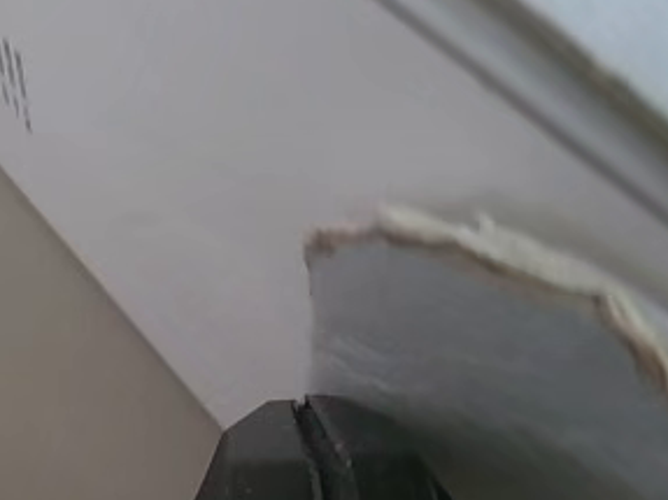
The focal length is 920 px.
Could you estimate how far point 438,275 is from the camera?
75 mm

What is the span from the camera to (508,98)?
6.8 centimetres

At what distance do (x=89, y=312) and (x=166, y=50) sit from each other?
58mm

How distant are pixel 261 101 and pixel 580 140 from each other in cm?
3.1

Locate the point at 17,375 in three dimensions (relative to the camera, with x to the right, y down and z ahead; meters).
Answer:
(-0.047, 0.018, 0.131)

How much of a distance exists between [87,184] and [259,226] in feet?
0.157

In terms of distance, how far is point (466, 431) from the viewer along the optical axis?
7.9 centimetres

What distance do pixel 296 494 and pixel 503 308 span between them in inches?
0.88

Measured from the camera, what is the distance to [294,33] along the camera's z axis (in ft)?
0.262

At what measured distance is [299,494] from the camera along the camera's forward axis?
0.073 metres

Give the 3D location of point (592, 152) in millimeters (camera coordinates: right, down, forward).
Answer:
(18, -7, 66)

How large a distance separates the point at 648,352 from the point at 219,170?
48 mm

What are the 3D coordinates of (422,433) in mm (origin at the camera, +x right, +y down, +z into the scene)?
(8, 17, 84)

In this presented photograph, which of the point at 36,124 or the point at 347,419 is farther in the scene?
the point at 36,124

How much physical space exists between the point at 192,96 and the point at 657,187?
4.9 cm

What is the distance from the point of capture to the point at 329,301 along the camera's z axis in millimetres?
88

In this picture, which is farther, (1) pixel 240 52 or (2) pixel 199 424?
(2) pixel 199 424

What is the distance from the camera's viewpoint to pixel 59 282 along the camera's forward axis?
5.63 inches

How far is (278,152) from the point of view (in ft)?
0.283

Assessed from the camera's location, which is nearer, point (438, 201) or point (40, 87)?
point (438, 201)

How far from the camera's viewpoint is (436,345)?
3.05 inches
